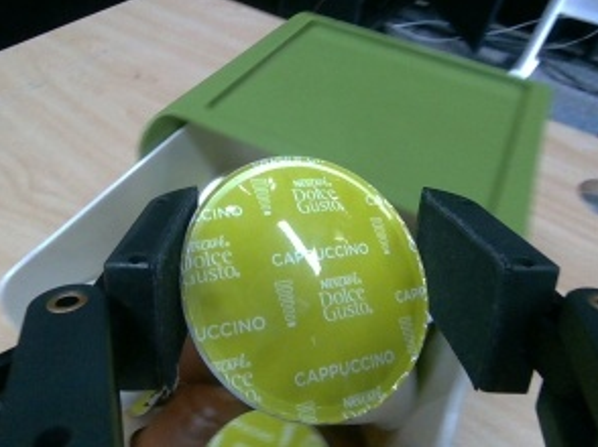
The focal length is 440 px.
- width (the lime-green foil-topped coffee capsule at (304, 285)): 5cm.
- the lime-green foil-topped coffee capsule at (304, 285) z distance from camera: 8cm.
